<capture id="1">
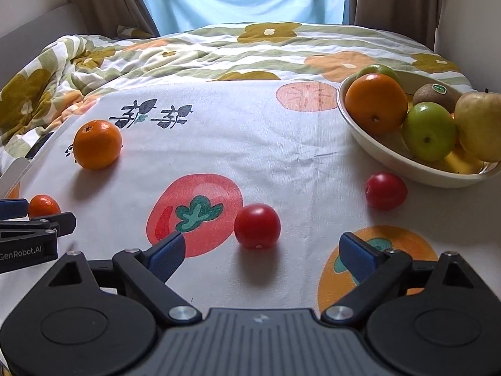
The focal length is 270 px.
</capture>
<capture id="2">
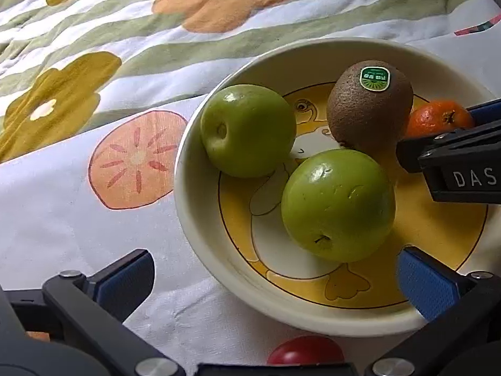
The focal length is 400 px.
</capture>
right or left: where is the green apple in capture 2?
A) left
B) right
B

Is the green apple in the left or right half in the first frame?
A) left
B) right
B

